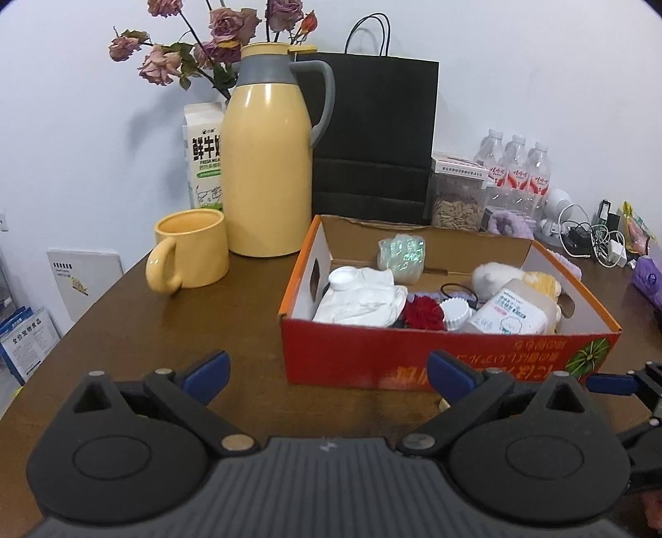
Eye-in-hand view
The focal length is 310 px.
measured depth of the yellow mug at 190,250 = 13.8in
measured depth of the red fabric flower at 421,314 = 11.0in
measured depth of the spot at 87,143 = 24.6in
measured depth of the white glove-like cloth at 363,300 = 11.1in
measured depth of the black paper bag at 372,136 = 20.0in
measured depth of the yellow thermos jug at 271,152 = 15.2in
